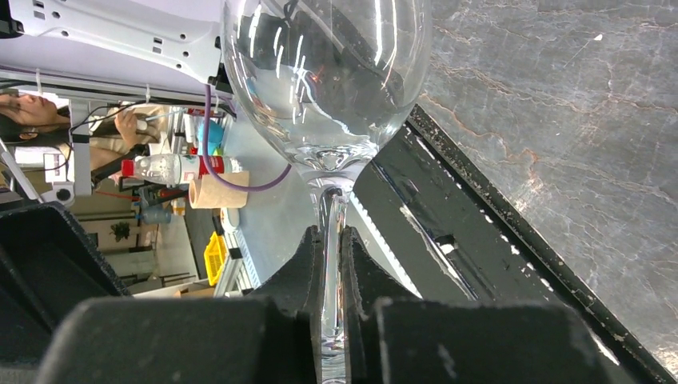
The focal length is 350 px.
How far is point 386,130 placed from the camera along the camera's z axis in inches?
4.91

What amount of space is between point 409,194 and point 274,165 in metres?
0.335

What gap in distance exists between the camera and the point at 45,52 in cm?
58.8

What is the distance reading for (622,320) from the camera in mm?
226

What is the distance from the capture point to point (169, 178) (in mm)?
714

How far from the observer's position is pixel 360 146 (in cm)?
12.4

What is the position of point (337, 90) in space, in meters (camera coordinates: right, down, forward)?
(0.000, -0.034, 0.116)

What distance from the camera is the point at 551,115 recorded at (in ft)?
0.841

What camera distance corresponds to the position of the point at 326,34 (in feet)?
0.360

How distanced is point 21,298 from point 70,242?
0.081 ft

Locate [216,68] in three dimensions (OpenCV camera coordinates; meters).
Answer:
(-0.143, -0.147, 0.405)

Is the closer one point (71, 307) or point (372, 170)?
point (71, 307)

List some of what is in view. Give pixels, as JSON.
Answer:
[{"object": "wine glass", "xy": [329, 80]}]

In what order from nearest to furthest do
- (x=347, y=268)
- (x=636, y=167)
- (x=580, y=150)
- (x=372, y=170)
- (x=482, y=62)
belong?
(x=347, y=268) → (x=636, y=167) → (x=580, y=150) → (x=482, y=62) → (x=372, y=170)

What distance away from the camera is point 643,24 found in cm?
21.3

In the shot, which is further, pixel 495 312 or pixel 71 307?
pixel 71 307

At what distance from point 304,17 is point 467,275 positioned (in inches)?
10.96

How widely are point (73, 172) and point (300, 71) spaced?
2.588 ft
